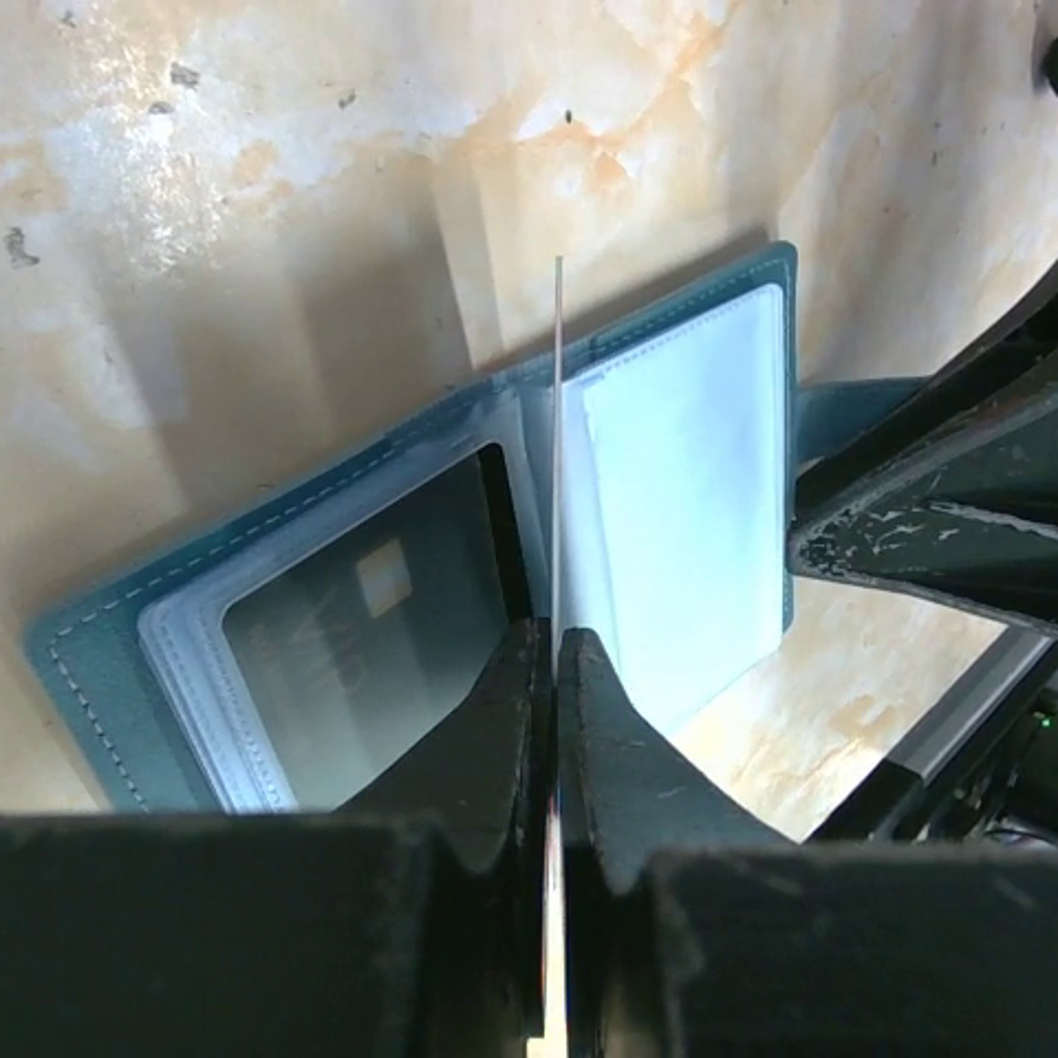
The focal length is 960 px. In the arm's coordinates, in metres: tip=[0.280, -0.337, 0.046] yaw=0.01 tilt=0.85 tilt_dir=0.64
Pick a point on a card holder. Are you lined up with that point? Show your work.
Card holder: pixel (265, 660)
Going straight down, the gripper lands at: (479, 612)
Gap right in the image: about -0.039 m
Gap up in the image: about 0.006 m (measured parallel to the ground, though from here the point appears below the landing spot)
Image right, in the arm's axes = (cos(yaw), sin(yaw)) = (cos(0.01), sin(0.01)) = (1.000, 0.010)
Image up, in the arm's axes = (-sin(yaw), cos(yaw)) = (-0.010, 1.000)
Move = gap right * image right + gap up * image up = -0.039 * (1.000, 0.010) + 0.006 * (-0.010, 1.000) = (-0.039, 0.006) m
Goal = tip + move = (0.280, -0.337) + (-0.039, 0.006) = (0.241, -0.331) m
Distance to move = sqrt((-0.039)^2 + 0.006^2) = 0.039 m
Lined up (within 0.02 m)? 0.039 >= 0.02, so no
